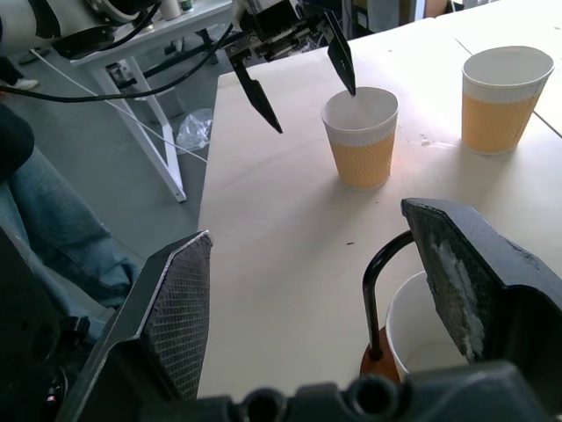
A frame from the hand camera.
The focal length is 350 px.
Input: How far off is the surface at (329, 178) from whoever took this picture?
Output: It's about 0.401 metres away.
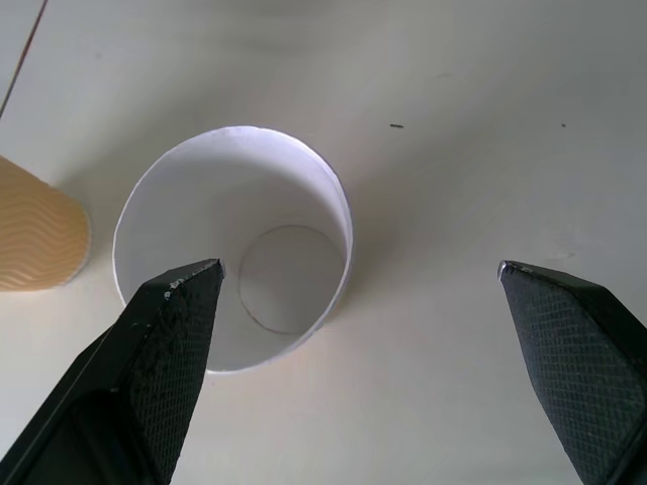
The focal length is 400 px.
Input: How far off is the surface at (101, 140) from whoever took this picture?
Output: It's about 0.232 metres away.
